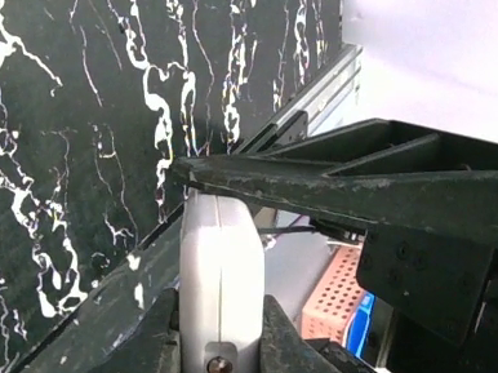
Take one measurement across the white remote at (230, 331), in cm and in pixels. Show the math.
Real span: about 1.5 cm
Edges: (181, 331), (261, 331)
Apparent span = 261 - 181 = 80 px
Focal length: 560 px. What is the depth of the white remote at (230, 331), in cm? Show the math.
Depth = focal length * real span / apparent span = 560 * 1.5 / 80 = 10.5 cm
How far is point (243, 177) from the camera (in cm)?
14.6
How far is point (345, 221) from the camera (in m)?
0.145
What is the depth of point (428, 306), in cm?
17.5
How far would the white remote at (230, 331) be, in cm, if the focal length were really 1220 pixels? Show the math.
Depth = focal length * real span / apparent span = 1220 * 1.5 / 80 = 22.9 cm
